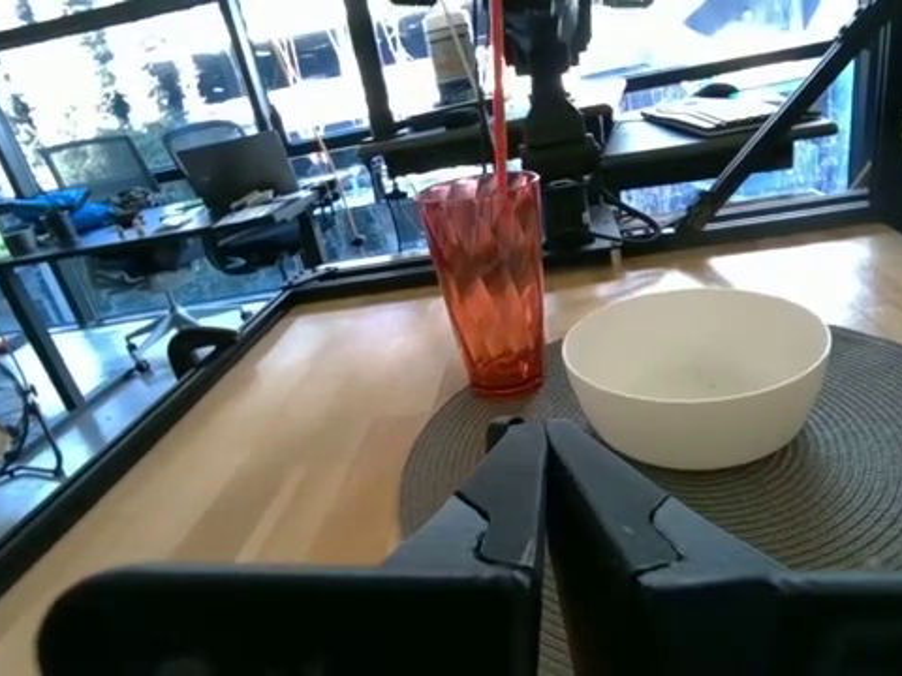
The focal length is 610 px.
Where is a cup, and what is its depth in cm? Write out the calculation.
Position in the image: (485, 282)
Edge pixels: (477, 175), (486, 394)
Size in pixels = sqrt((486 - 477)^2 + (394 - 175)^2) = 219 px
True size: about 16.8 cm
Distance = focal length * true size / size in pixels = 610 * 16.8 / 219 = 46.8 cm
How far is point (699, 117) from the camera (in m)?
1.043
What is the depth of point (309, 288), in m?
0.814
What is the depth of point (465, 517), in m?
0.068
